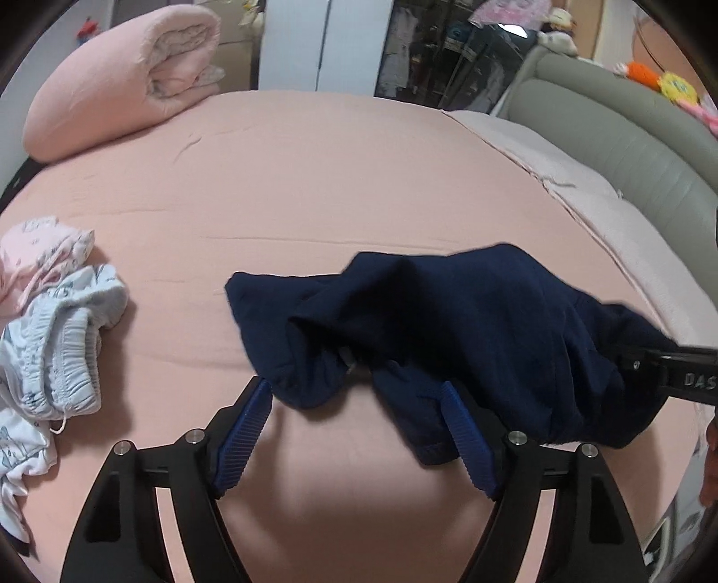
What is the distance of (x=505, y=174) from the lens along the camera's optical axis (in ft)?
1.62

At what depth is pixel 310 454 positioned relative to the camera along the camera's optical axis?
0.13 m

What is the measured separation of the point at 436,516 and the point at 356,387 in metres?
0.09

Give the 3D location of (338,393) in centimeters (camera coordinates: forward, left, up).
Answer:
(14.5, 0.9, -4.6)

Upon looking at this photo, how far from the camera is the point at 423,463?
0.421 ft

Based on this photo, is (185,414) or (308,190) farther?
(308,190)

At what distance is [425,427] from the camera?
0.383ft

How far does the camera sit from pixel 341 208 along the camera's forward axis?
0.896 ft

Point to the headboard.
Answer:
[628,148]

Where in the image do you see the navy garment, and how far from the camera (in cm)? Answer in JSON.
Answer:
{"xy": [471, 323], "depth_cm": 10.9}

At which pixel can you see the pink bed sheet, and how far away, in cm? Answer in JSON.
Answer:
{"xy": [313, 179], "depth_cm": 30.9}

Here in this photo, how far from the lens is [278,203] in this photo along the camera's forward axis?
26.4cm

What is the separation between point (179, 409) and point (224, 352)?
0.148ft

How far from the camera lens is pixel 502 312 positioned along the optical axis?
0.11 m

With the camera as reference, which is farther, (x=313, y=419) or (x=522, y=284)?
(x=313, y=419)

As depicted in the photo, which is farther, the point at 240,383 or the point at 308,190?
the point at 308,190

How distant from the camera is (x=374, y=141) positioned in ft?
1.48

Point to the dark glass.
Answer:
[512,32]

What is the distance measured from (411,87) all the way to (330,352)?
207.2 centimetres

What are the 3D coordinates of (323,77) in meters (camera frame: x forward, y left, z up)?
(1.323, 0.205, 1.487)

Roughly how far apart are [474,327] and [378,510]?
0.10m
